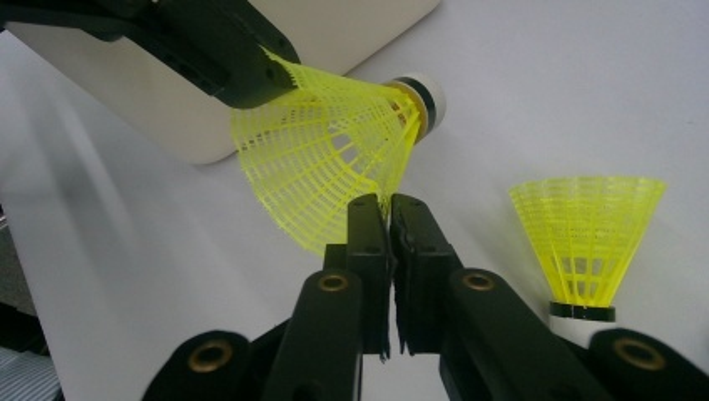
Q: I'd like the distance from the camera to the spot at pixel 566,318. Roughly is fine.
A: Around 0.16 meters
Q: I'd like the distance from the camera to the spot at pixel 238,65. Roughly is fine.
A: Around 0.10 meters
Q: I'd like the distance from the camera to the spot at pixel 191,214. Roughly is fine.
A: Around 0.24 meters
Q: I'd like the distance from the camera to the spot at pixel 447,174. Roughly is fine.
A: Around 0.22 meters
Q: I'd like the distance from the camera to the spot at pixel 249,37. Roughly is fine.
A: Around 0.10 meters
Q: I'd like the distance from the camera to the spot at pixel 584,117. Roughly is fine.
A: Around 0.23 meters
